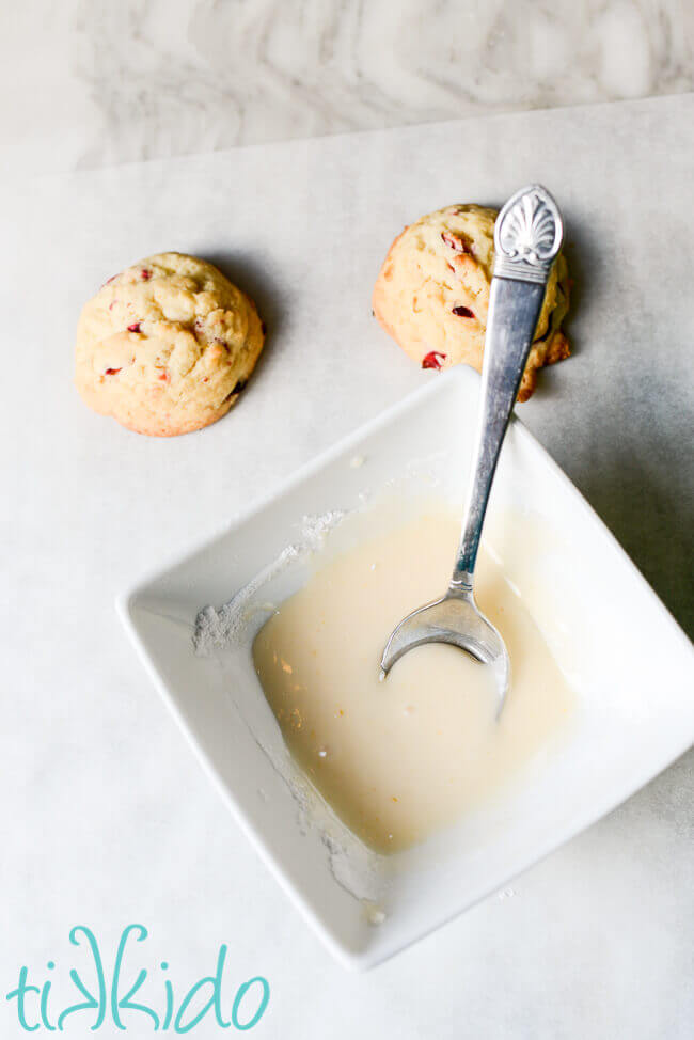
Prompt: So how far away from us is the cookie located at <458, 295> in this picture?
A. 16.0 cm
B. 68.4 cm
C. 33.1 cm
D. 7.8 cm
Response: C

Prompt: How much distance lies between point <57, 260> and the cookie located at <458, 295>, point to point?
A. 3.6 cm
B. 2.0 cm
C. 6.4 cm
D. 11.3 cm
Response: D

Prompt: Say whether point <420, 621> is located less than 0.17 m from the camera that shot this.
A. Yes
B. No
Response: B

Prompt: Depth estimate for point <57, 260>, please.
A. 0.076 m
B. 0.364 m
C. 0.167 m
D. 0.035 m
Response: B

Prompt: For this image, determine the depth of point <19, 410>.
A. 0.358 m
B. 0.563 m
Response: A

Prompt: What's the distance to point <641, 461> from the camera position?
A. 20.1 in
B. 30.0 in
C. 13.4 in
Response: C

